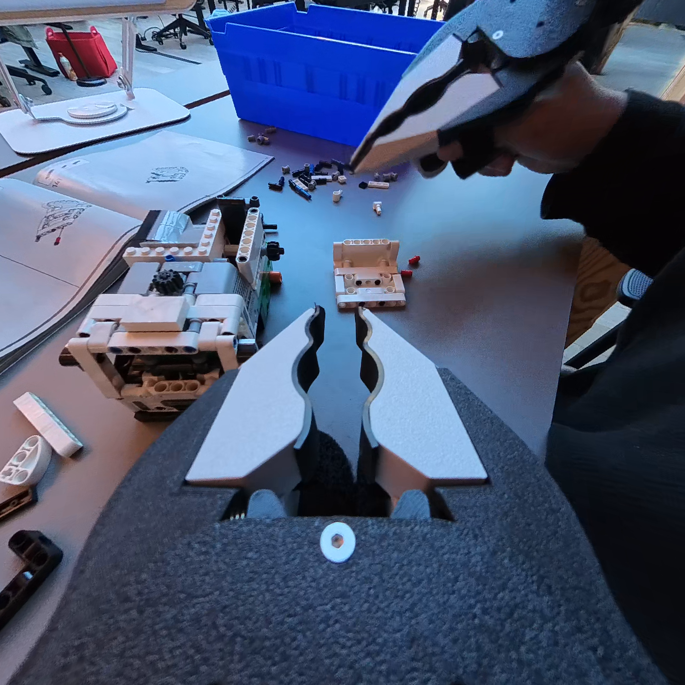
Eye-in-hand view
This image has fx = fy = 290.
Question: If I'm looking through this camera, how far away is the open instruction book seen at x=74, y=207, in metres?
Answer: Approx. 0.254 m.

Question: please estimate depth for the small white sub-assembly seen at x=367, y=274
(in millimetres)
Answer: Approx. 243 mm.

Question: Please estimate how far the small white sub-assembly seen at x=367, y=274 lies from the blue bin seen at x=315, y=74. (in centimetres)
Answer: Approx. 29.3 cm.

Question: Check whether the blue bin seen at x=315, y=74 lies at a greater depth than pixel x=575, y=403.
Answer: Yep.

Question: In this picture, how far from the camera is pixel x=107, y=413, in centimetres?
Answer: Approx. 17.5 cm.

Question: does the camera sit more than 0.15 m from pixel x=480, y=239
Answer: Yep.

